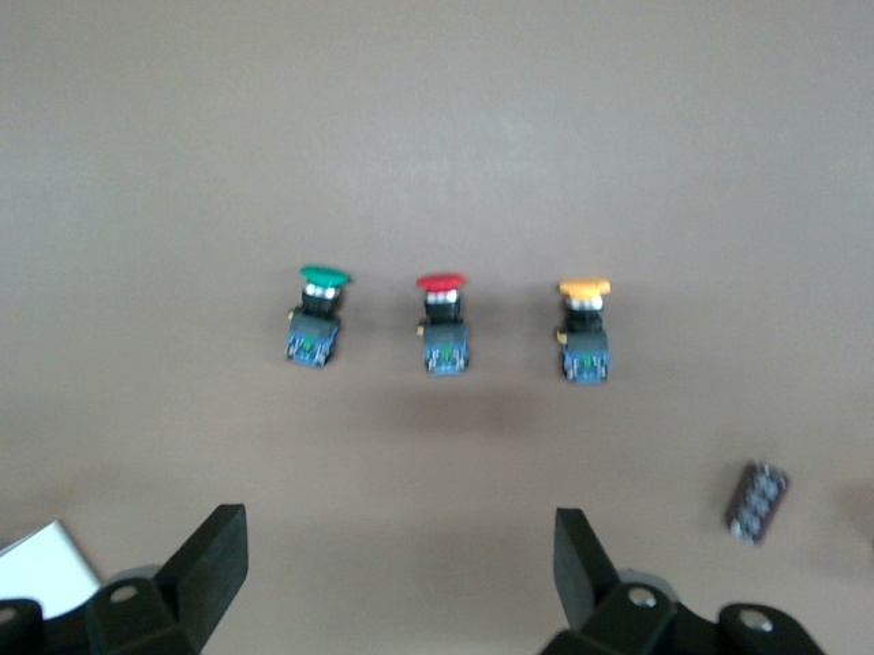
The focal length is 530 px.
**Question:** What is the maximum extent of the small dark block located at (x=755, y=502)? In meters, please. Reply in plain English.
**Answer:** The overall length of the small dark block located at (x=755, y=502) works out to 0.067 m.

